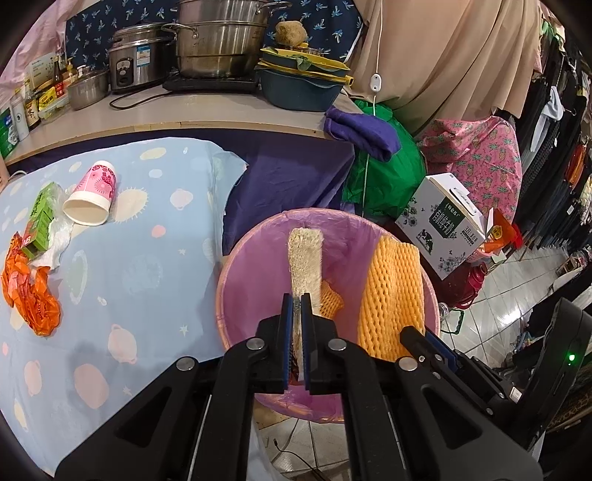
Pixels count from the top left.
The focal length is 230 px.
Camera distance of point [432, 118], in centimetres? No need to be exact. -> 79 cm
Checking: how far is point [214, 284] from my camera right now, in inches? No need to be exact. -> 9 in
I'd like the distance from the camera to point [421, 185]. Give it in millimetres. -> 626 mm
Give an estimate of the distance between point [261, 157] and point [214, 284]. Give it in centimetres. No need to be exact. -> 43 cm
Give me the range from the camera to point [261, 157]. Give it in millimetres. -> 571 mm
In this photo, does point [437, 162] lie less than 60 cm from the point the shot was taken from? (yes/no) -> no
